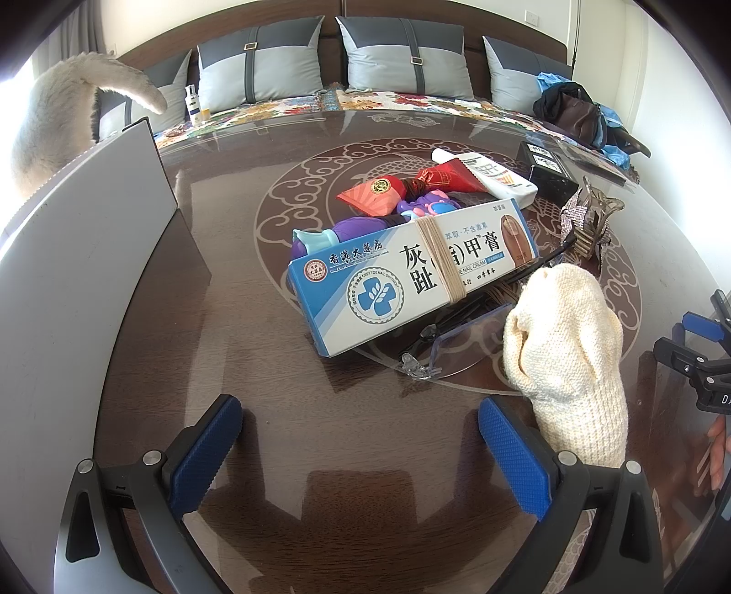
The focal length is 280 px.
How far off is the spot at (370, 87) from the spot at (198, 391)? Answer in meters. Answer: My estimate is 1.224 meters.
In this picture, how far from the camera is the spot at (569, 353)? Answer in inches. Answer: Estimated at 3.1 inches.
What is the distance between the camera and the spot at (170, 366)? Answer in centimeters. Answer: Roughly 12.5 centimeters from the viewpoint.
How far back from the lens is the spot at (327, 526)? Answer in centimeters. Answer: It's roughly 8.6 centimeters from the lens.
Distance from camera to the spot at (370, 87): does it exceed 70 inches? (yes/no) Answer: no
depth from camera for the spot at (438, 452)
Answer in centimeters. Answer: Close to 10.3 centimeters.
